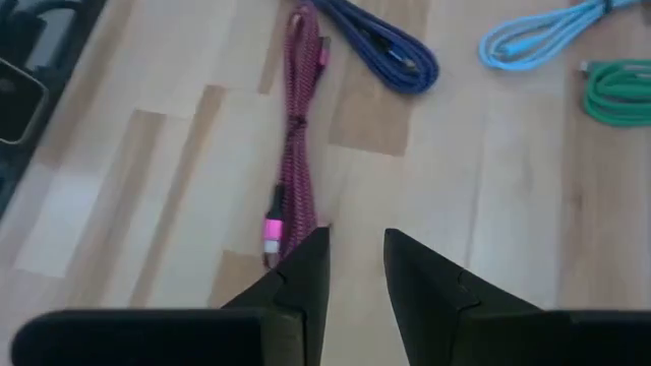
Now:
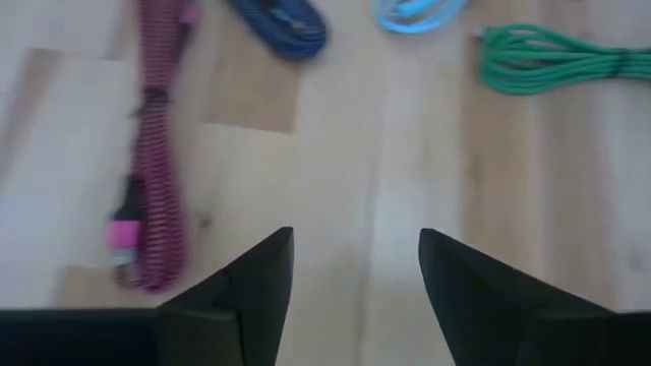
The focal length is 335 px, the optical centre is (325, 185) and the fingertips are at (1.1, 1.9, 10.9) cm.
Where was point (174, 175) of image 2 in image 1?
[310, 185]
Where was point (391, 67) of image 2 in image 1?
[493, 100]
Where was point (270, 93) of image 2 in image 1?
[385, 120]
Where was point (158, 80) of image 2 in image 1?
[301, 111]
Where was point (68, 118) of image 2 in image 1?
[230, 138]
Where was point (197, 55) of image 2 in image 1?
[326, 89]
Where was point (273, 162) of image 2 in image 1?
[387, 178]
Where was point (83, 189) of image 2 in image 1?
[239, 193]
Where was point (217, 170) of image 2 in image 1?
[339, 183]
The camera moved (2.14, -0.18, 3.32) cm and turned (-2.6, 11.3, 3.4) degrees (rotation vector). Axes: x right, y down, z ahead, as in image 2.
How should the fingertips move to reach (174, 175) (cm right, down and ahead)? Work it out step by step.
Same point in image 1: (310, 185)
Lens distortion: small
Without the rotation = (310, 185) rotated by (2.6, -11.3, -3.4) degrees = (242, 172)
Shift in x = 242 − 174 = 68 px
Pixels from centre = 242 − 325 = -83 px
Depth = (focal length × move right − pixels from centre × move ahead) / shift = (335 × 2.14 − (-83) × 3.32) / 68 = (716.9 − (-275.56)) / 68 = 992.46 / 68 = 14.6 cm
Right of the camera = (x − centre x) × depth / focal length = (174 − 325) × 14.6 / 335 = -6.6 cm
Down from the camera = (y − centre y) × depth / focal length = (175 − 185) × 14.6 / 335 = -0.4 cm
From the fingertips = (right, down, depth) − fingertips = (-6.6, -0.4, 14.6) − (1.1, 1.9, 10.9) = (-7.7, -2.3, 3.7) cm
If I closed now, would that point be between the fingertips? no
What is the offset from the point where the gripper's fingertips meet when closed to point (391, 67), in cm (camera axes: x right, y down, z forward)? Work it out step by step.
Same point in image 1: (493, 100)
Lens distortion: small, but the point shifts too little to triangulate reliably
Depth by eye ≈ 17.9 cm
Right of the camera = (x − centre x) × depth / focal length = (391 − 325) × 17.9 / 335 = 3.5 cm
Down from the camera = (y − centre y) × depth / focal length = (67 − 185) × 17.9 / 335 = -6.3 cm
From the fingertips = (right, down, depth) − fingertips = (3.5, -6.3, 17.9) − (1.1, 1.9, 10.9) = (2.4, -8.2, 7.0) cm
If I closed now, would that point be between the fingertips? no
